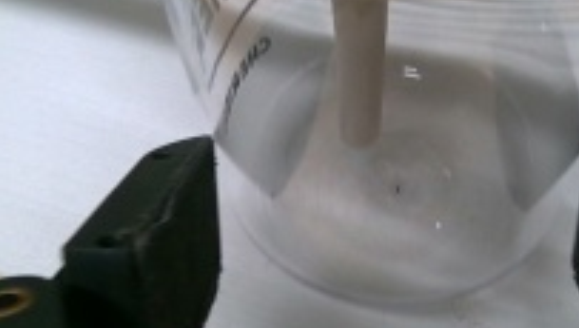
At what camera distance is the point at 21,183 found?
158 mm

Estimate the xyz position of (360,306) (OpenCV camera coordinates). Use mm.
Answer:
(15, 29, 127)

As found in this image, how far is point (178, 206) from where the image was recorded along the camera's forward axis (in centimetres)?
8.3

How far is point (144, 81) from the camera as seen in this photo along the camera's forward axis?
6.88 inches

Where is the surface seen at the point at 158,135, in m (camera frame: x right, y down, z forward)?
(-0.033, -0.007, 0.162)

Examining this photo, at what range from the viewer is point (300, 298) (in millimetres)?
130

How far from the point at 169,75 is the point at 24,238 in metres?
0.056

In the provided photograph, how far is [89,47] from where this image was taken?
0.186m

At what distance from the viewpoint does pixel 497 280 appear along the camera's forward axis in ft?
0.413

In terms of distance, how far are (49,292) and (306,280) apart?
70 mm

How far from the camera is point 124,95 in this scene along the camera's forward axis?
0.564 feet

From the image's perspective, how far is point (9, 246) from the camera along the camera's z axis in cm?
14.7

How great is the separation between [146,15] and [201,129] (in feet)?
0.169

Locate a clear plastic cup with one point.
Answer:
[400,175]

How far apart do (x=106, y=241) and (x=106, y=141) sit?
95mm
